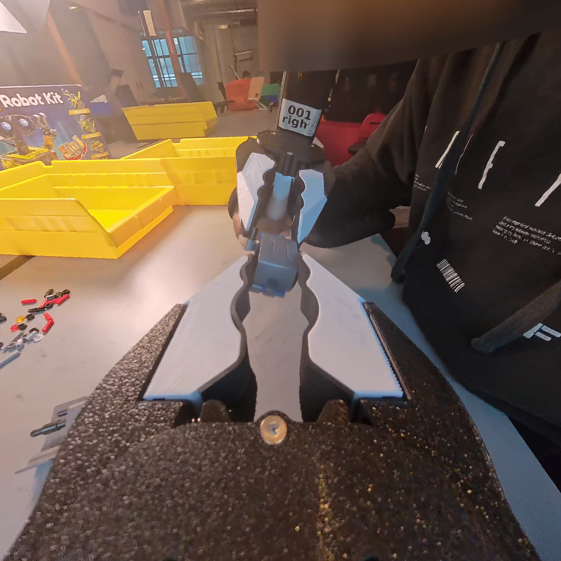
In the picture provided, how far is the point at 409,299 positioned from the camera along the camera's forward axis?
0.859ft

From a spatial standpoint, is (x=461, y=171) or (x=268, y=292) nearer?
(x=268, y=292)

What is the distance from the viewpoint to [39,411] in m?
0.198

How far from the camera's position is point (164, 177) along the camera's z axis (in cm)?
47.6

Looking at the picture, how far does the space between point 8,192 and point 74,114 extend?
229 millimetres

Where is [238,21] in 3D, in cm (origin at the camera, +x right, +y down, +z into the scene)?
(-74.9, -466.7, 423.6)

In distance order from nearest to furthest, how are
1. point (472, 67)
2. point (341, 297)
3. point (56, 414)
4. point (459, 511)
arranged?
point (459, 511) → point (341, 297) → point (56, 414) → point (472, 67)

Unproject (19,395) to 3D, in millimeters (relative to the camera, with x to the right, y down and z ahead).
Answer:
(-232, 102, 209)

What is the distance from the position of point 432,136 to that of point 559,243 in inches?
6.64

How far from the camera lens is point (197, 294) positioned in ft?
0.325

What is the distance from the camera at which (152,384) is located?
6.5cm

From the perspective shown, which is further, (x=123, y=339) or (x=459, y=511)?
(x=123, y=339)

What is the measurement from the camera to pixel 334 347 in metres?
0.076

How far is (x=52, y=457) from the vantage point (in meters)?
0.156

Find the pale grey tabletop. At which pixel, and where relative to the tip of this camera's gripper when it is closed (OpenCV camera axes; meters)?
[127, 303], offset (-0.192, 0.044, 0.142)

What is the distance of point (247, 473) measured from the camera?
0.149 feet

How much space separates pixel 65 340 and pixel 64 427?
107 mm

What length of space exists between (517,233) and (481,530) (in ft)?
0.612
